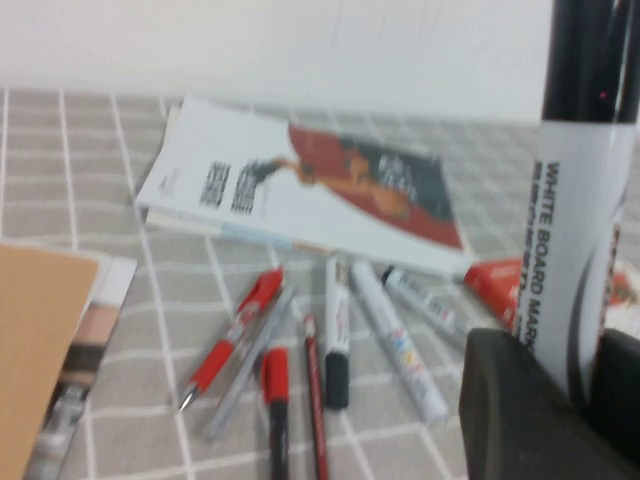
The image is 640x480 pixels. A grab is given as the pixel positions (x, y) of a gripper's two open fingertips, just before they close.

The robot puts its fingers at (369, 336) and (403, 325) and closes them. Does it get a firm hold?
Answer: Yes

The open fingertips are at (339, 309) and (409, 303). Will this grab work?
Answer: No

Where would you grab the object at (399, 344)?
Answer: [[368, 337], [411, 334]]

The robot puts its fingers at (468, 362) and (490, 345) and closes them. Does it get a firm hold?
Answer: No

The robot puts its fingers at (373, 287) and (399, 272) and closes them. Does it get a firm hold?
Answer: No

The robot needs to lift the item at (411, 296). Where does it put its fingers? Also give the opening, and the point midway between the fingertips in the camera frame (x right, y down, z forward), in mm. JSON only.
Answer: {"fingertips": [[408, 320], [443, 302]], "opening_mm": 42, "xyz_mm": [86, 48, 463]}

